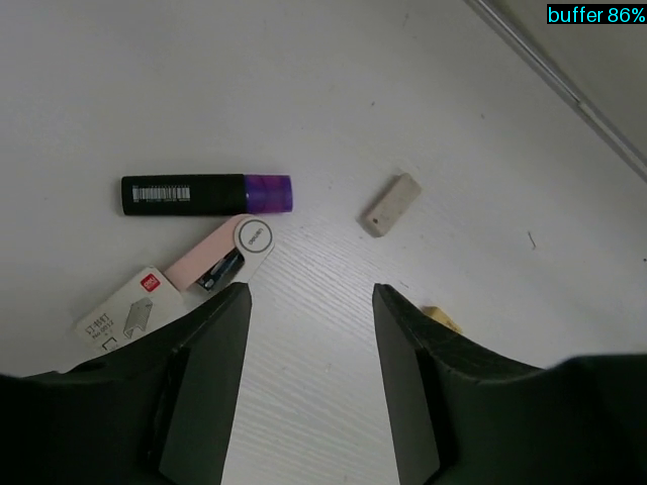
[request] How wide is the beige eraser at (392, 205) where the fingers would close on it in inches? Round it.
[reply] Approx. 1 inch
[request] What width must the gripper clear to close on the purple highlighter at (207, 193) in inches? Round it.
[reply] Approx. 1 inch
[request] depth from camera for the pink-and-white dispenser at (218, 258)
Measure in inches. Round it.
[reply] Approx. 9 inches
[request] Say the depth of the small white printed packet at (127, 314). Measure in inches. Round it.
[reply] Approx. 9 inches
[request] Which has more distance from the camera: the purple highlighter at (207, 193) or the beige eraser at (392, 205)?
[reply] The beige eraser
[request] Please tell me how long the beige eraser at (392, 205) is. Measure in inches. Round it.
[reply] Approx. 2 inches
